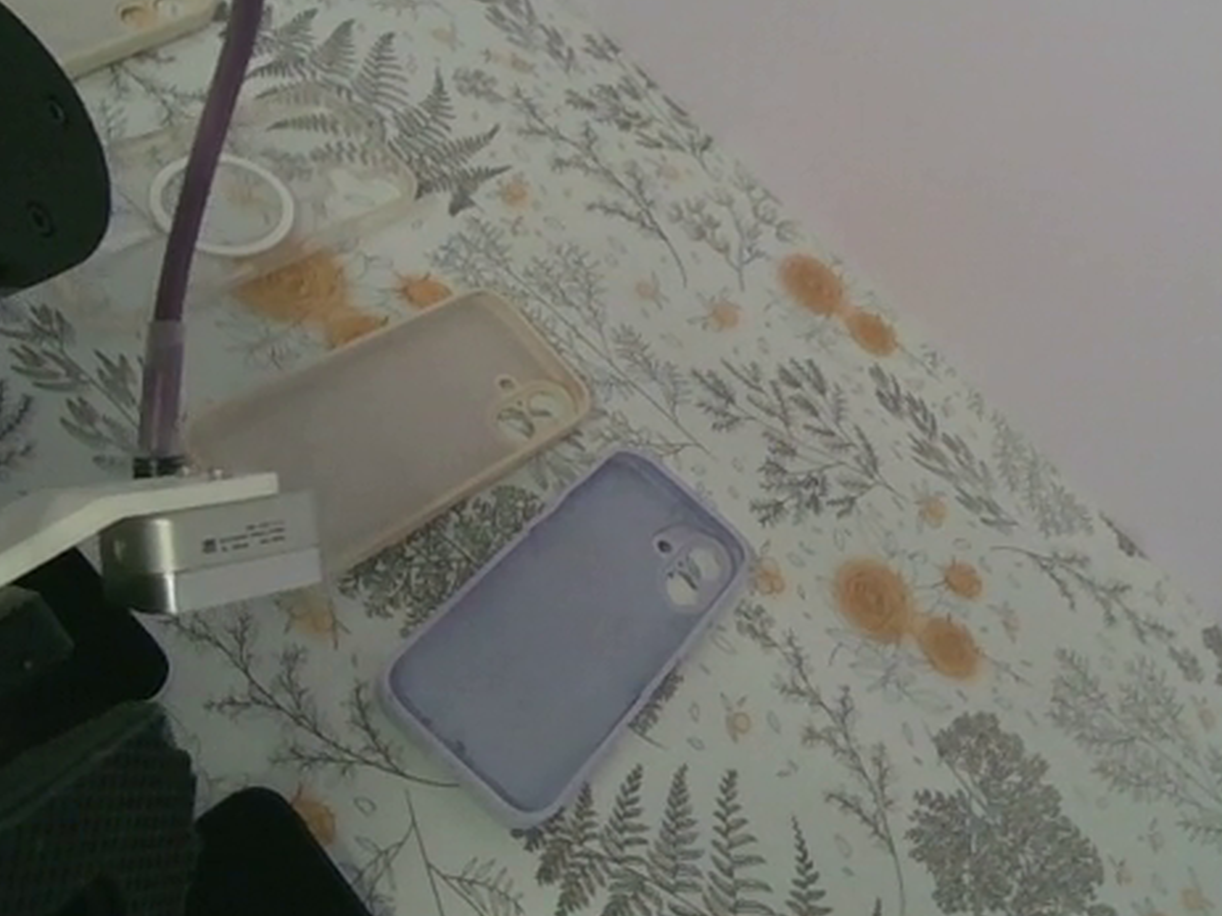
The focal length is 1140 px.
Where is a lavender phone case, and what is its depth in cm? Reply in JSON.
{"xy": [521, 677], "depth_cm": 40.3}
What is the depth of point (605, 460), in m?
0.469
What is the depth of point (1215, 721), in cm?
55.2
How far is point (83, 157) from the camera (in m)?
0.212
